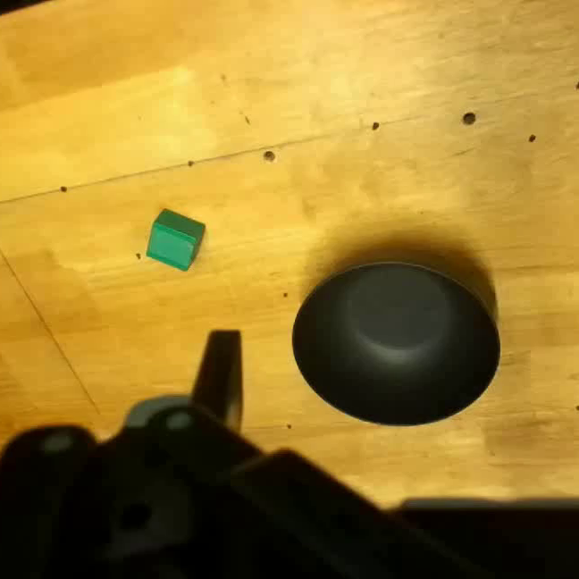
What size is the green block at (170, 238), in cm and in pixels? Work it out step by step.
Actual span ≈ 4.5 cm
Edges: (151, 230), (197, 249)
Span in pixels = √((197 - 151)² + (249 - 230)²) = 50 px
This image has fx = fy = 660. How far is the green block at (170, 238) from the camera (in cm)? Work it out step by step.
Distance from the camera = focal length · actual span / span in pixels = 660 · 4.5 / 50 = 59.4 cm
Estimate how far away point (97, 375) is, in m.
0.72
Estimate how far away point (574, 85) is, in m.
0.47
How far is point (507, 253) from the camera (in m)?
0.54
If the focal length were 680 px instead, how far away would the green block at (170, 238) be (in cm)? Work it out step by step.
Distance from the camera = focal length · actual span / span in pixels = 680 · 4.5 / 50 = 61.2 cm
